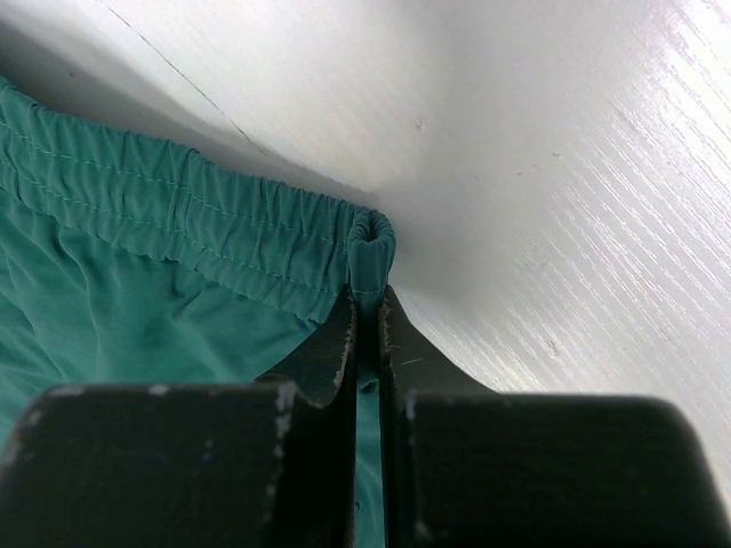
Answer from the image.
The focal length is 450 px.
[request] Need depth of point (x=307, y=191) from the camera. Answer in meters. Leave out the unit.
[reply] 0.17
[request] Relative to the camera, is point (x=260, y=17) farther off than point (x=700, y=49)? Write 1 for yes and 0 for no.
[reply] 1
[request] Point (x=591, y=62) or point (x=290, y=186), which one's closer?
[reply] point (x=591, y=62)
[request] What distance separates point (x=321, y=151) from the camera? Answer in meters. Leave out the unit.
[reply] 0.16
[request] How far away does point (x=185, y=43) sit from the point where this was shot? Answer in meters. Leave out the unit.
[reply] 0.16
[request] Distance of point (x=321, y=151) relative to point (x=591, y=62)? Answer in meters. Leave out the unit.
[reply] 0.09
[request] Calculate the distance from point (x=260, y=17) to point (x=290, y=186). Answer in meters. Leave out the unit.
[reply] 0.06
